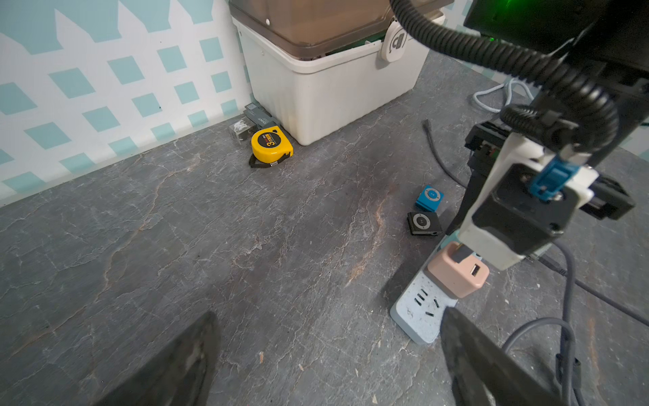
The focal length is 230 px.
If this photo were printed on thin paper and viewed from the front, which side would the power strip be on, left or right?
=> Right
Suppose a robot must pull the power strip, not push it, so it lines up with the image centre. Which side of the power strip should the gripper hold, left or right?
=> Left
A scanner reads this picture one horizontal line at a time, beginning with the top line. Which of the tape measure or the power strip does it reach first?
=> The tape measure
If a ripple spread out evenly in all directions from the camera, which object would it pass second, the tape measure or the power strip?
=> The tape measure
